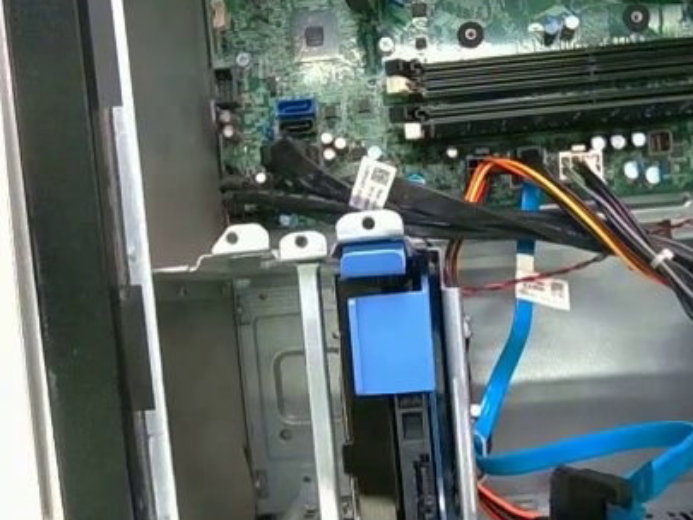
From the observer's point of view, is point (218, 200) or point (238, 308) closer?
point (218, 200)

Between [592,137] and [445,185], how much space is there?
70 mm

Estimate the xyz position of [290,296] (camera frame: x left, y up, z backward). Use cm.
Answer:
(2.8, -1.9, -34.0)

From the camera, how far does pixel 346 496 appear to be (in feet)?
0.608

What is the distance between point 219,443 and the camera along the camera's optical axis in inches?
11.20

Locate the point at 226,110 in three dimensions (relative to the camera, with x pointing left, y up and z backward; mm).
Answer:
(54, 68, -323)

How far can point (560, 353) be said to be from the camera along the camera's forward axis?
328 mm

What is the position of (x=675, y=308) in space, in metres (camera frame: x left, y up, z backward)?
(-0.161, -0.024, -0.322)

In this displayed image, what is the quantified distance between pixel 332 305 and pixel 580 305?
185 millimetres

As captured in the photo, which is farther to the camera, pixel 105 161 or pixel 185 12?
pixel 185 12

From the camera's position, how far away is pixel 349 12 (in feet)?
1.074

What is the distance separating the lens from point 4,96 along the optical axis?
365 millimetres

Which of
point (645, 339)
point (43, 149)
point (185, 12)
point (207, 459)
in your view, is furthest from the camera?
point (645, 339)

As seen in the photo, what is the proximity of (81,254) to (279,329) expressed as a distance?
176mm

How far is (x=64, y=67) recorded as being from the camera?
17.3 cm

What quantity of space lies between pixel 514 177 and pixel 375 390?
0.164 m

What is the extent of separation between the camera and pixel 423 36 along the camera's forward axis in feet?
1.059

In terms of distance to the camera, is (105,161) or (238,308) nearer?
(105,161)

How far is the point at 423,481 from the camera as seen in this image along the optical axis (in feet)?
0.596

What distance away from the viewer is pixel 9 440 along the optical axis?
360 millimetres

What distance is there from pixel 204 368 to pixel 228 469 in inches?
1.91

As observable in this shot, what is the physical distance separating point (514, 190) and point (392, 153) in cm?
5.9

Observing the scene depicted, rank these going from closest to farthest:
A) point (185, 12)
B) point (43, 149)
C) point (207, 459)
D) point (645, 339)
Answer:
point (43, 149)
point (207, 459)
point (185, 12)
point (645, 339)
